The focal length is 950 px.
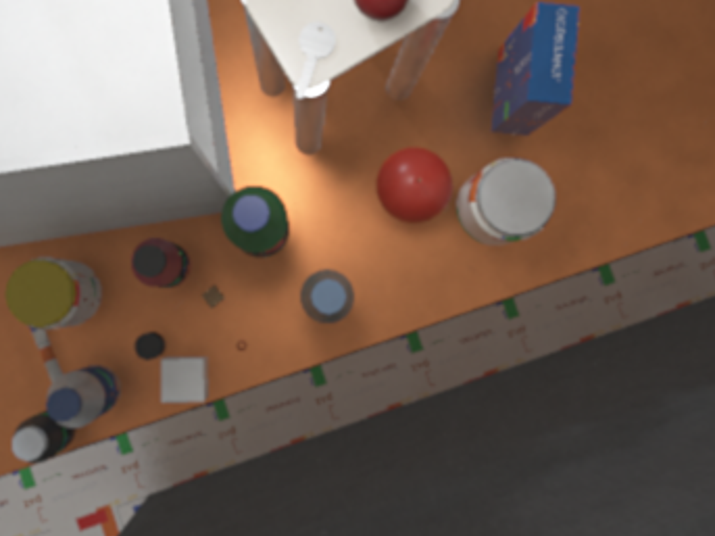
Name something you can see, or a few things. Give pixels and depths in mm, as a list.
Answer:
- key [313,51]: 705 mm
- bottle [161,263]: 870 mm

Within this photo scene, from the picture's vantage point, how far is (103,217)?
0.878 m

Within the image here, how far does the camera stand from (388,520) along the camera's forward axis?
1.005m

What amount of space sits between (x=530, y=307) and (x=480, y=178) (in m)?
0.898

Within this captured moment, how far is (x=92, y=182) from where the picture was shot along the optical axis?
0.653m

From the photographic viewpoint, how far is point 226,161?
998 mm

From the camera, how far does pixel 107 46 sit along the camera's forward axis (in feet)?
1.844

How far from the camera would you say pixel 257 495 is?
4.521ft

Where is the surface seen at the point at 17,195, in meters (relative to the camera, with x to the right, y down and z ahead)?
(-0.240, -0.052, 0.654)

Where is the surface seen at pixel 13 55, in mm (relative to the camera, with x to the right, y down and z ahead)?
(-208, -129, 559)

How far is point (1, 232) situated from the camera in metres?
0.863

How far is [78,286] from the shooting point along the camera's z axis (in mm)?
891
